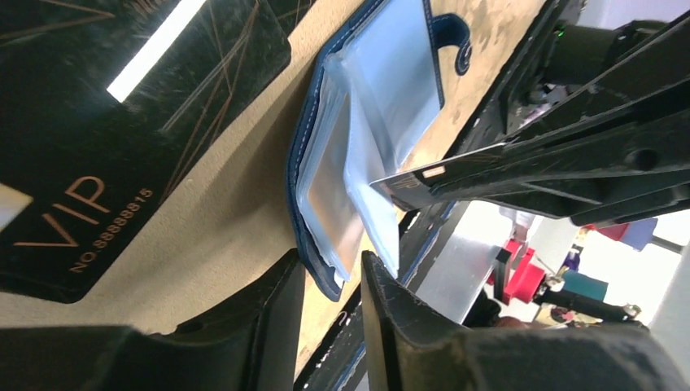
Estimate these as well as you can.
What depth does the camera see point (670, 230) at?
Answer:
Depth: 2341 millimeters.
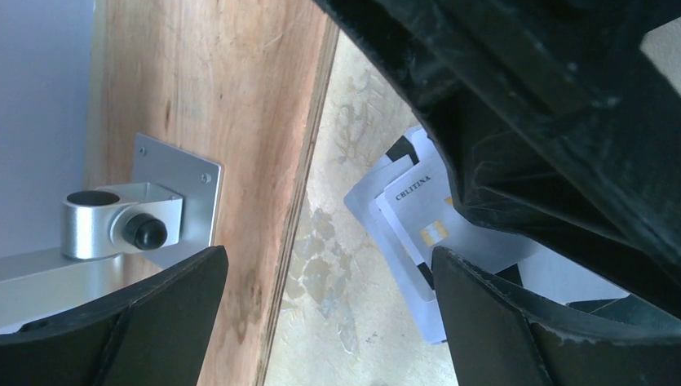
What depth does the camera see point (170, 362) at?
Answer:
Depth: 99 millimeters.
